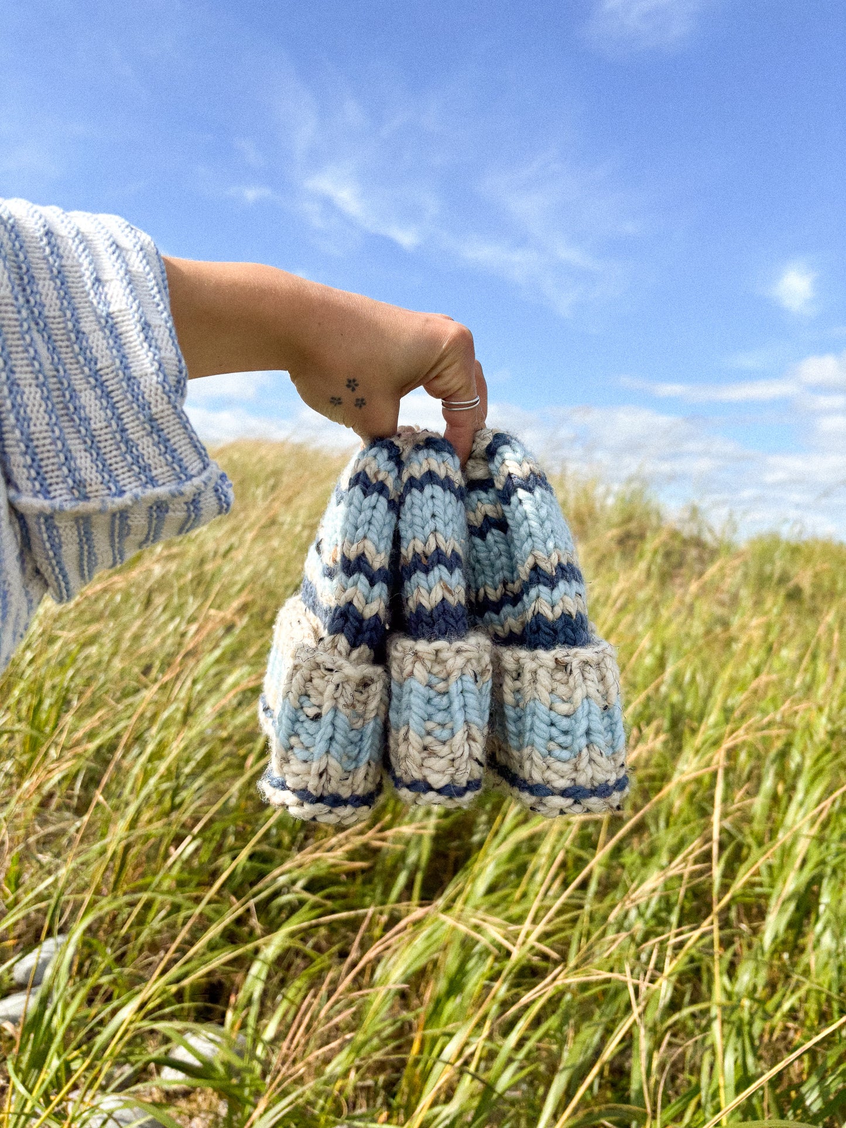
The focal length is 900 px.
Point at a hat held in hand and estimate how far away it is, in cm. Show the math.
Position in the image: (334, 655)
Edge pixels: (310, 818), (368, 446)
Span in pixels = sqrt((368 - 310)**2 + (818 - 446)**2) = 376 px
Real span ~ 21.0 cm
Depth = focal length * real span / span in pixels = 900 * 21.0 / 376 = 50.3 cm
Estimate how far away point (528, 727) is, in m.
0.51
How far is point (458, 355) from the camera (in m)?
0.54
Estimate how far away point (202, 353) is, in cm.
56.0
